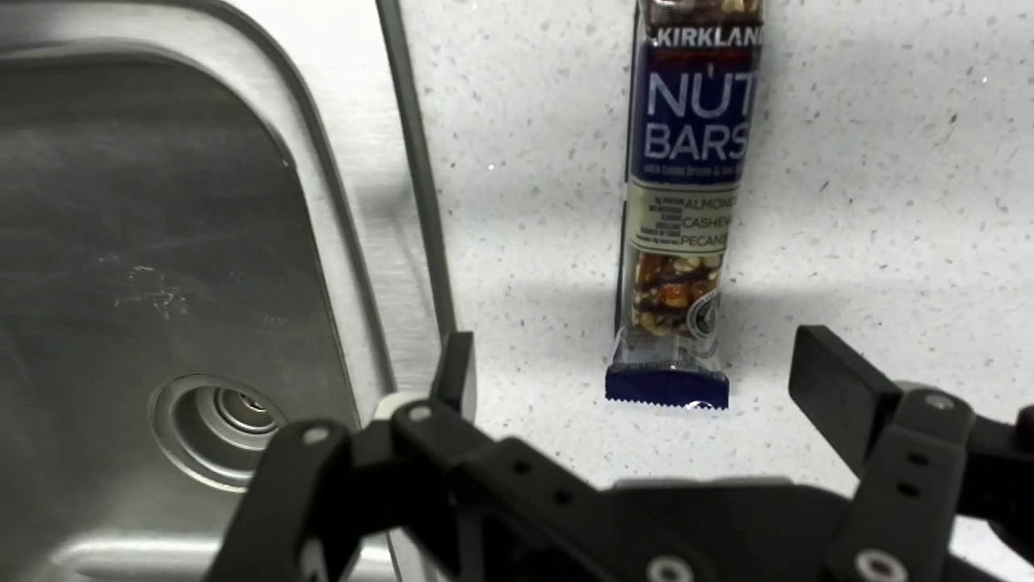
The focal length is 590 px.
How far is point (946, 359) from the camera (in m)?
0.22
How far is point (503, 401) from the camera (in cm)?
24.9
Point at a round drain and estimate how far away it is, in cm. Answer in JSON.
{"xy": [216, 421], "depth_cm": 47.7}
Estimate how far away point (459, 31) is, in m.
0.18
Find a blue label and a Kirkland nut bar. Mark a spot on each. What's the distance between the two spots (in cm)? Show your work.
Blue label: pixel (695, 82), depth ≈ 16.4 cm
Kirkland nut bar: pixel (698, 35), depth ≈ 15.9 cm
Difference across the image ≈ 1.1 cm
Depth difference = 16.4 - 15.9 = 0.5 cm
Distance = sqrt(difference across the image^2 + depth difference^2) = sqrt(1.1^2 + 0.5^2) = 1.2 cm
